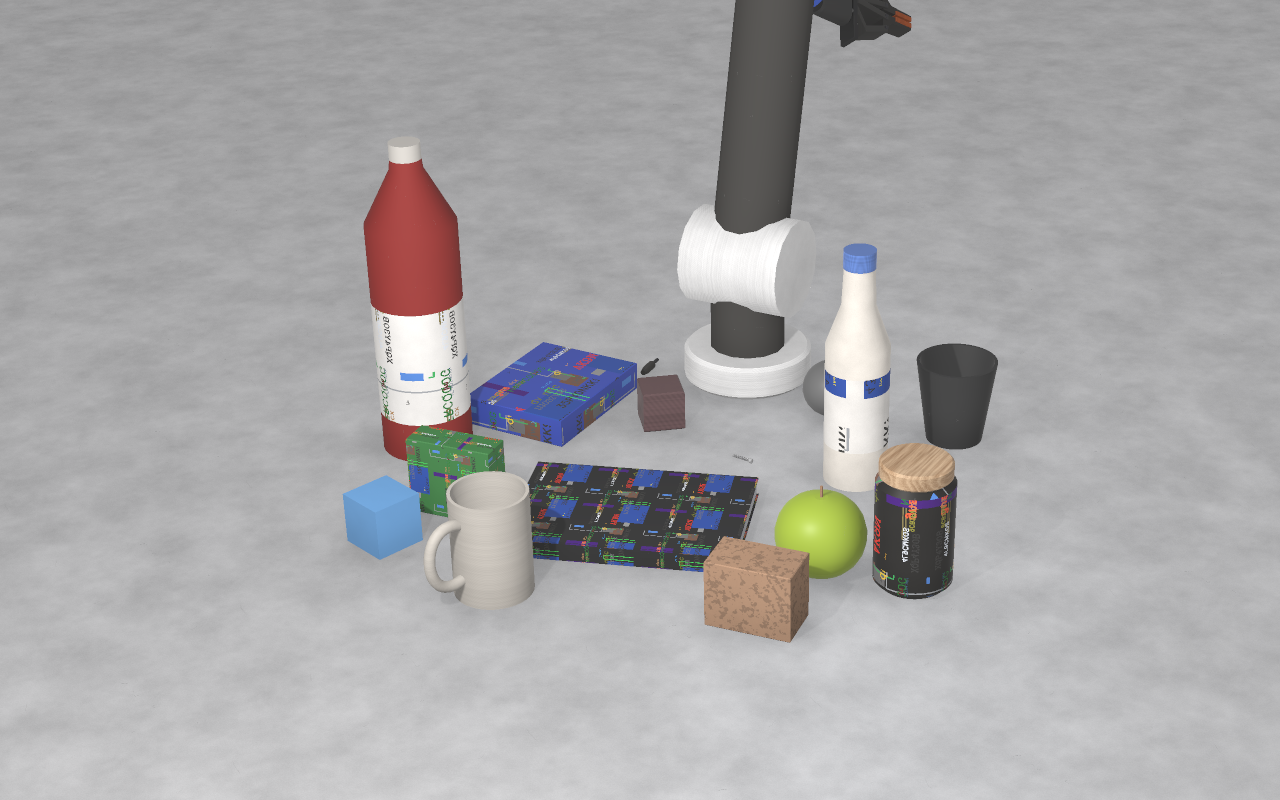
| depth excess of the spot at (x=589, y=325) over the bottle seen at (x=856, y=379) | 1.3 feet |
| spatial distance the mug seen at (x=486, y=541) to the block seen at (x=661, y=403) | 1.2 feet |
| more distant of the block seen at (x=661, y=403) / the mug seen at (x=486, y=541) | the block |
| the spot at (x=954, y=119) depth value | 9.3 feet |
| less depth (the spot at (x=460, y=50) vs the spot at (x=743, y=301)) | the spot at (x=743, y=301) |
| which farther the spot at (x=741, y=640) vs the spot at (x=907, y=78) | the spot at (x=907, y=78) |
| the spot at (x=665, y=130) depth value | 9.3 feet |
